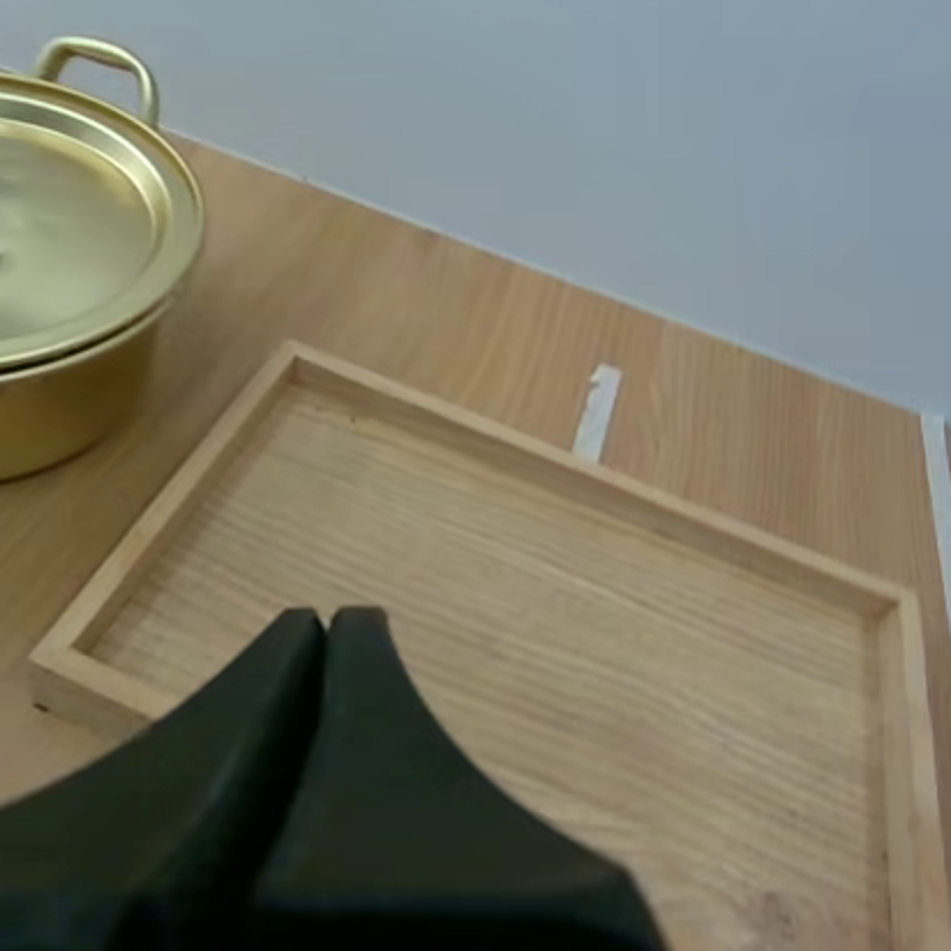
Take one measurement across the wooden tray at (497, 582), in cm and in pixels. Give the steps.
Actual span ≈ 26.1 cm
Edge pixels: (142, 516), (939, 818)
Apparent span = √((939 − 142)² + (818 − 516)²) = 852 px
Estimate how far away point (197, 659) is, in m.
0.271
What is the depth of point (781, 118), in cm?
39.0
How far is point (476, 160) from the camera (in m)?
0.450
